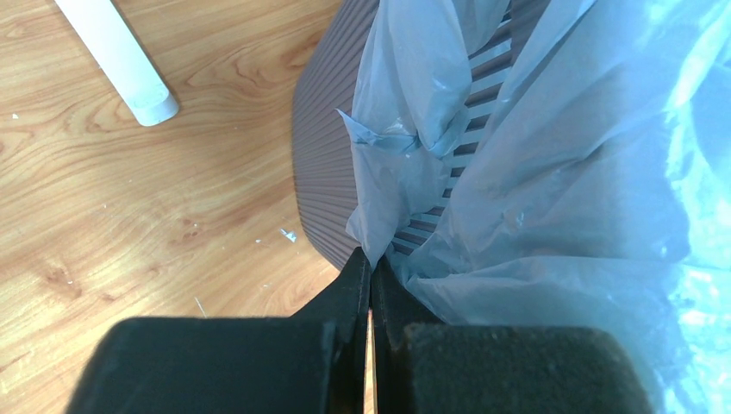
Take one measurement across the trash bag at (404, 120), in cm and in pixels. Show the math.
Real size ≈ 3.9 cm
Endpoints: (353, 102), (458, 140)
Apparent size = √((458 − 353)² + (140 − 102)²) = 112 px
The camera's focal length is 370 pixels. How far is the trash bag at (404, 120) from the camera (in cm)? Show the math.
Depth = focal length × real size / apparent size = 370 × 3.9 / 112 = 12.9 cm
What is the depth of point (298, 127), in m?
0.30
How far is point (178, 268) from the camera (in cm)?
29.7
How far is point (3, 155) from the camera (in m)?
0.25
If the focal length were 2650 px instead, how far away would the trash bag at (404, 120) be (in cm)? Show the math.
Depth = focal length × real size / apparent size = 2650 × 3.9 / 112 = 92.3 cm
